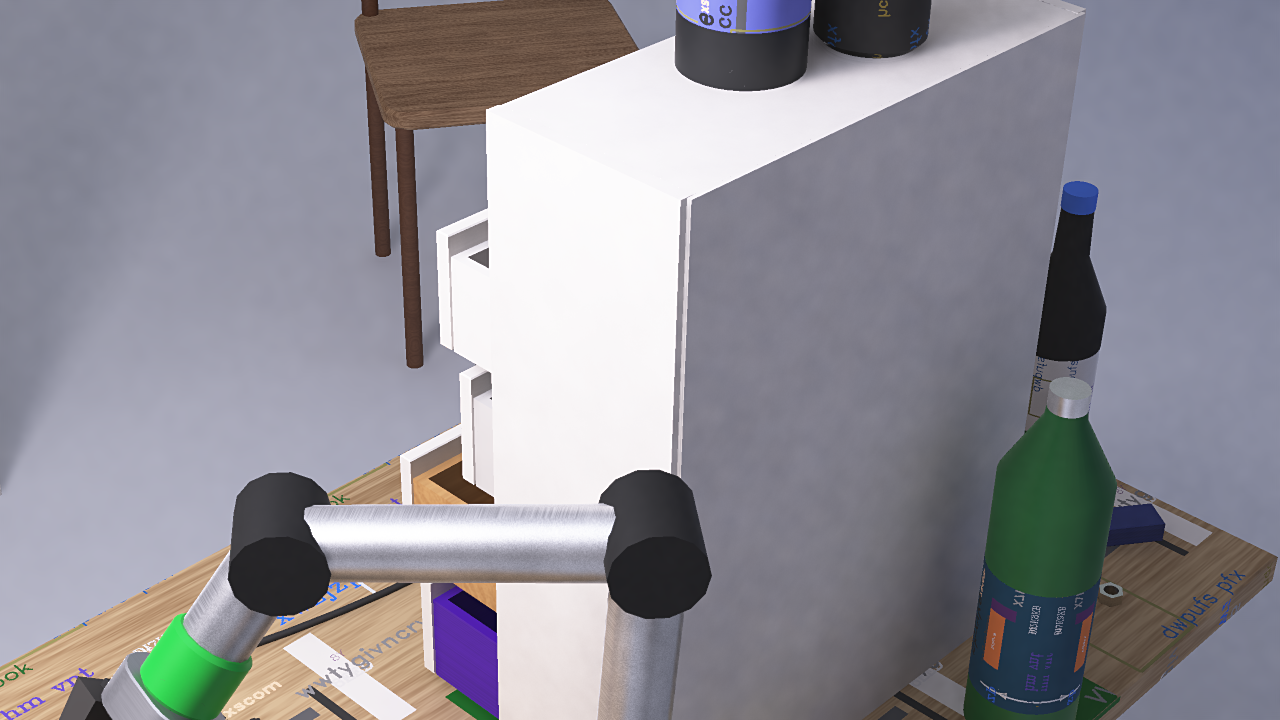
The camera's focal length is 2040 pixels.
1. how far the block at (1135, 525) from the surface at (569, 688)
Somewhere around 0.60 metres.
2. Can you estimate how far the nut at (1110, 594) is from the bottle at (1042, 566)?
They're about 0.29 metres apart.
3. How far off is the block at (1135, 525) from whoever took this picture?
Close to 1.81 metres.
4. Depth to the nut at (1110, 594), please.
About 1.76 metres.
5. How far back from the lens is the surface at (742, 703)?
The surface at (742, 703) sits about 1.46 metres away.
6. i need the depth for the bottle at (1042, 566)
Estimated at 1.49 metres.
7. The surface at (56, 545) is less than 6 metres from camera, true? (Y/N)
Y
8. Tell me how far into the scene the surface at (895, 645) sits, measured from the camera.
It's 1.61 metres away.
